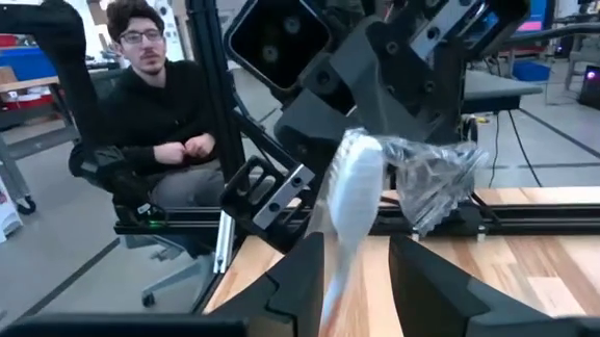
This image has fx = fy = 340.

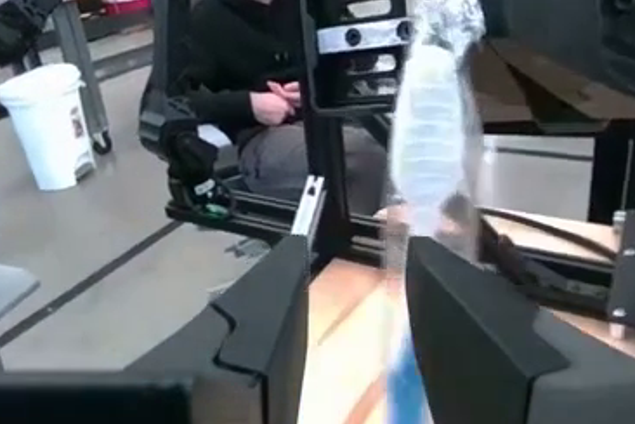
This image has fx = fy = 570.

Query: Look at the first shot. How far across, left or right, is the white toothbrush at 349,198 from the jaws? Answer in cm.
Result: Left: 0.3 cm
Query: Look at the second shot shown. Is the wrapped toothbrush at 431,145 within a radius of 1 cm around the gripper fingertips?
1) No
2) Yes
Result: 1) No
